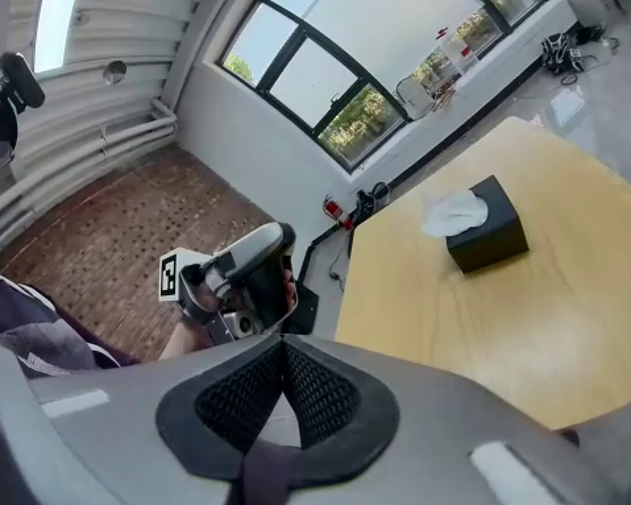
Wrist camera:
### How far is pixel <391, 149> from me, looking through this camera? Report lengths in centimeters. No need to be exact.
186 cm, roughly.

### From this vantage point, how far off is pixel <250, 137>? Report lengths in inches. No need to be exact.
79 in or so.

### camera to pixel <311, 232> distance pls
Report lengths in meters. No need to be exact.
About 2.78 m.

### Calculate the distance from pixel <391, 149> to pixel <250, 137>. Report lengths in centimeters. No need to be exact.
approx 157 cm

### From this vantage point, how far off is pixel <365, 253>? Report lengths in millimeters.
Depth: 583 mm.

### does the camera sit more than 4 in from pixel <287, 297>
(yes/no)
Yes

